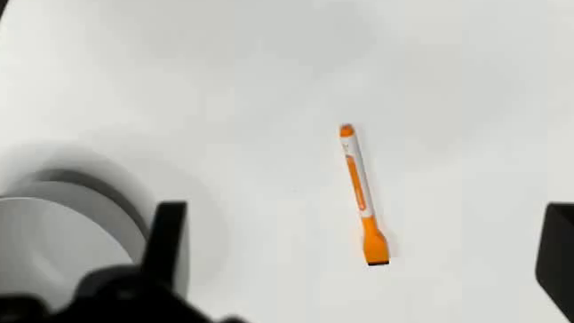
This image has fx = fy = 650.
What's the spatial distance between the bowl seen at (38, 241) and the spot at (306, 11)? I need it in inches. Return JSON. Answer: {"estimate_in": 13.2}
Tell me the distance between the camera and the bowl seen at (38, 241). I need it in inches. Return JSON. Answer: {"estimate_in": 23.4}
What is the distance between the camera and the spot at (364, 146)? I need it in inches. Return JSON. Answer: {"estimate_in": 19.3}
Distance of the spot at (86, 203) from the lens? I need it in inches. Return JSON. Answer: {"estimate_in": 20.2}
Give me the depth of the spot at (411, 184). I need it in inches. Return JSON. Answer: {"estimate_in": 19.7}
